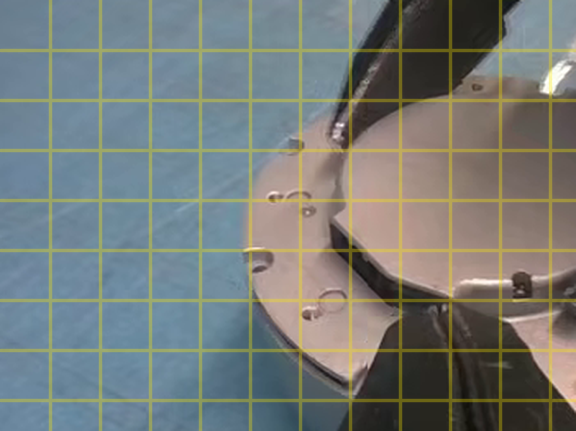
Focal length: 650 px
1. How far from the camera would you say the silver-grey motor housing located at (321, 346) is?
4.1 in
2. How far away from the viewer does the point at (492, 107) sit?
5.0 in
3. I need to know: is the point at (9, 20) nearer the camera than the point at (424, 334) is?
nope
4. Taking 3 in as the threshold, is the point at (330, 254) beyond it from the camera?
yep
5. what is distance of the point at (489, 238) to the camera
4.1 in
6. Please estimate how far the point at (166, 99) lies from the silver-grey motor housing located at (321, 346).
6.2 in
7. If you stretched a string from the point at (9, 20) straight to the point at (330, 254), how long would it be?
9.9 in
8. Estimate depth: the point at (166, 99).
9.5 in
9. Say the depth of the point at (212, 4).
12.0 in
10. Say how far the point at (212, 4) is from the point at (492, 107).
8.1 in
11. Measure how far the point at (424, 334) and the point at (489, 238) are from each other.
1.1 in
